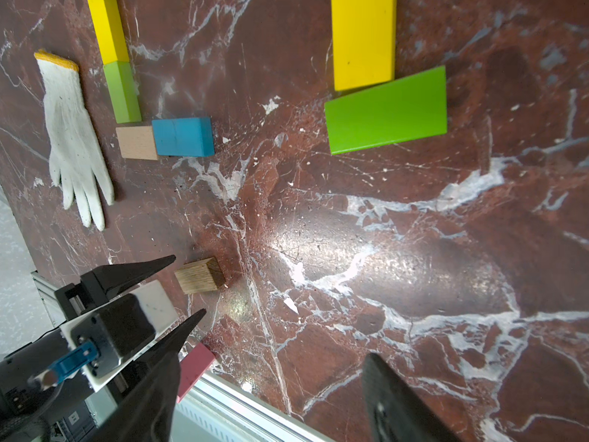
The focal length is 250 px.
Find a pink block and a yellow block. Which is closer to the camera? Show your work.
Pink block: pixel (195, 362), depth ~ 31.8 cm
Yellow block: pixel (361, 40), depth ~ 13.2 cm
Compare the depths: 13.2 < 31.8
Closer: yellow block
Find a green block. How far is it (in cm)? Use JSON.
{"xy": [385, 110], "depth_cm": 13.7}
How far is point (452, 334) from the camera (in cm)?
17.1
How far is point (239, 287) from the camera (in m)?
0.265
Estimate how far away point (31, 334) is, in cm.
68.2
